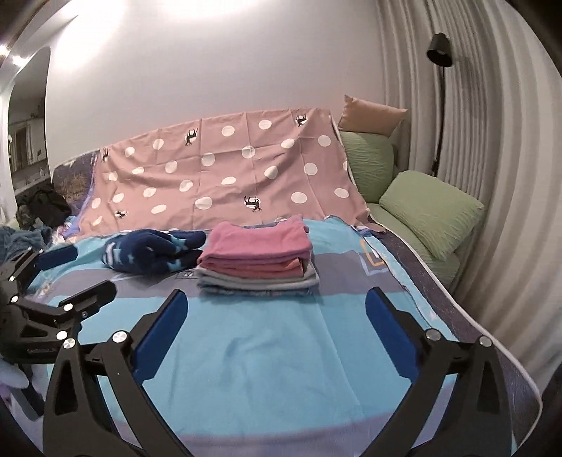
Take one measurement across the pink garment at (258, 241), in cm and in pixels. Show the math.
Real size ≈ 19.6 cm
Edge pixels: (205, 246), (308, 237)
Apparent size = √((308 − 205)² + (246 − 237)²) = 103 px
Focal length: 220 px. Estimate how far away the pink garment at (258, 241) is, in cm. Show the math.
Depth = focal length × real size / apparent size = 220 × 19.6 / 103 = 41.9 cm
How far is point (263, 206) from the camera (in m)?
0.874
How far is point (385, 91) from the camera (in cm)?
115.4
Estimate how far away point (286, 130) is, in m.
1.064
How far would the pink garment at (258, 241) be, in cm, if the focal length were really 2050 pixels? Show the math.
Depth = focal length × real size / apparent size = 2050 × 19.6 / 103 = 390.1 cm
